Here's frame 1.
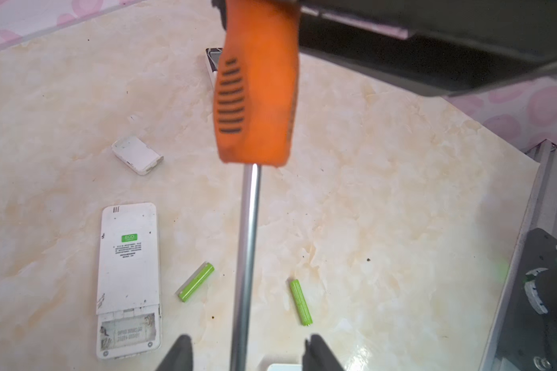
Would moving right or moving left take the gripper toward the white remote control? left
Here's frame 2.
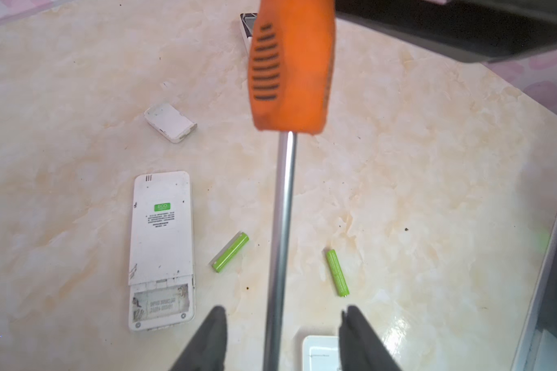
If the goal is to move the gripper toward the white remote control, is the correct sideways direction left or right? left
